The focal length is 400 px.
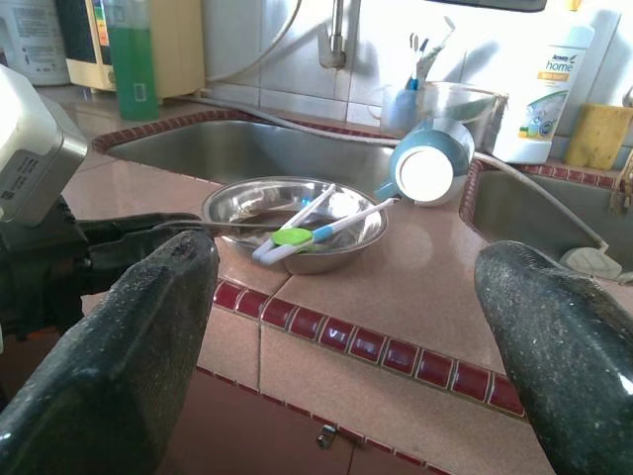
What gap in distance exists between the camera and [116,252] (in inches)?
7.35

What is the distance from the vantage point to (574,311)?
0.066 metres

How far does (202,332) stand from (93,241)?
13.4 cm

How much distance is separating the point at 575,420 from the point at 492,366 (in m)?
0.169

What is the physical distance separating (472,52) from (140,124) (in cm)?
53.4

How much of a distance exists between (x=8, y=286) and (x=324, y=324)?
157 mm

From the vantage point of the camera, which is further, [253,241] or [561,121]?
[561,121]

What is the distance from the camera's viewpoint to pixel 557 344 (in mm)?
69

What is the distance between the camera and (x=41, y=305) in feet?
0.545

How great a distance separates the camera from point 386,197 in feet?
1.436

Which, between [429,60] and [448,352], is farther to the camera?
[429,60]

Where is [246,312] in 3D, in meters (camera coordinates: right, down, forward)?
(-0.045, 0.050, 0.256)

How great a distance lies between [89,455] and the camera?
0.054 m

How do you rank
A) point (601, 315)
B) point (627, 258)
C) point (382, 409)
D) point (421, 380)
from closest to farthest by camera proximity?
1. point (601, 315)
2. point (421, 380)
3. point (382, 409)
4. point (627, 258)

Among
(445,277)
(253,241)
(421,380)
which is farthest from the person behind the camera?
(445,277)

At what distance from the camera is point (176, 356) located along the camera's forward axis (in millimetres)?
72

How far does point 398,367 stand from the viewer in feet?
0.729

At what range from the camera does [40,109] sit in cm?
12.8

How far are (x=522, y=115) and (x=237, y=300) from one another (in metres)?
0.497

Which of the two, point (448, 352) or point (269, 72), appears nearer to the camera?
point (448, 352)

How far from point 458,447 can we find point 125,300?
22.3cm

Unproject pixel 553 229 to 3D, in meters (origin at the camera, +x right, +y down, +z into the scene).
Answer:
(0.355, -0.008, 0.599)

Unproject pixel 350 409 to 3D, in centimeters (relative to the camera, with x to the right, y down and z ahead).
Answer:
(2.1, 10.9, 25.0)
